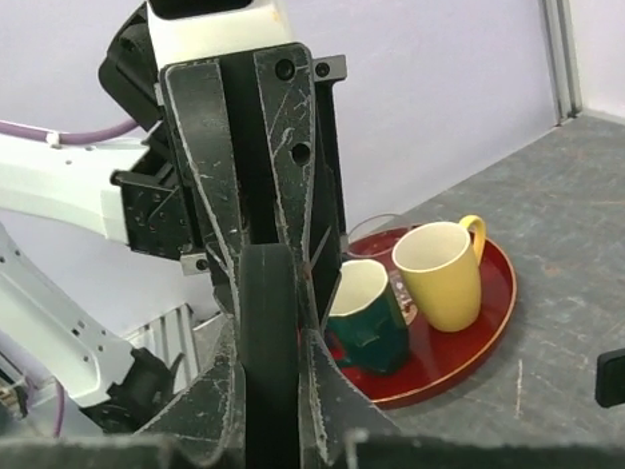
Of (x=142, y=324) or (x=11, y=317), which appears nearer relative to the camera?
(x=11, y=317)

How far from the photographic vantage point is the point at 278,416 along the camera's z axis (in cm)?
9.7

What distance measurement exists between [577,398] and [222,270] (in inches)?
15.47

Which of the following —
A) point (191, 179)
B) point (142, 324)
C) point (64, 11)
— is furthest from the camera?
point (142, 324)

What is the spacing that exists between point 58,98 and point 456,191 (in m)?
0.579

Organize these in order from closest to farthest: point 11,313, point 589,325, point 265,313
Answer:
point 265,313
point 11,313
point 589,325

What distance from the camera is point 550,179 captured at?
2.450 ft

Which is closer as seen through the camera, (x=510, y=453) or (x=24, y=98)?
(x=510, y=453)

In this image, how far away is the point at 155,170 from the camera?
33.5cm

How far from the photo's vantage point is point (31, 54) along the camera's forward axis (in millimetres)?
637

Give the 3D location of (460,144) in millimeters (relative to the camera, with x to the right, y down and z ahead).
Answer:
(244, -148, 891)

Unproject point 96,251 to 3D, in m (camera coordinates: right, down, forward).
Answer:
(-0.330, 0.027, 0.783)

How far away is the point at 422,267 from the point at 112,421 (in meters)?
0.349

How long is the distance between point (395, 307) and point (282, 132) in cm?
36.5

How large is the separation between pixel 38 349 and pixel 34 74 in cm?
37.3

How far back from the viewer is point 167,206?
31.7 centimetres

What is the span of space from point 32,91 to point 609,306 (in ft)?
2.337

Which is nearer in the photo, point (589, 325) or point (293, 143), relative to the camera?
point (293, 143)

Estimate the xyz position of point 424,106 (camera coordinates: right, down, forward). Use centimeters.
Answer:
(17.4, -20.0, 84.2)

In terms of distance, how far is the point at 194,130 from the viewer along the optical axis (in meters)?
0.199

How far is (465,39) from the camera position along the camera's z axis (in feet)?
2.688

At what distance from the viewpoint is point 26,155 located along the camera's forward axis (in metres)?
0.344

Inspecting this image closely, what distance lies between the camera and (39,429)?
735mm
